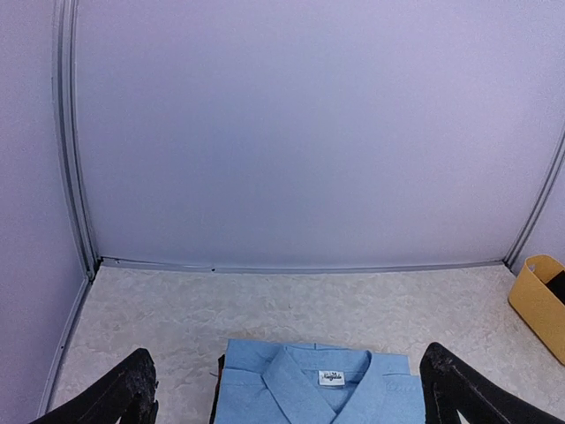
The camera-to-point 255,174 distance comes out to 0.565 m.
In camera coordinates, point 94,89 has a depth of 0.433 m.
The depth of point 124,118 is 0.469 m.
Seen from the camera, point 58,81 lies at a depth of 0.388 m.
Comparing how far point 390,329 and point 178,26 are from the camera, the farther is point 390,329.
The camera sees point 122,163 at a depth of 0.509 m.
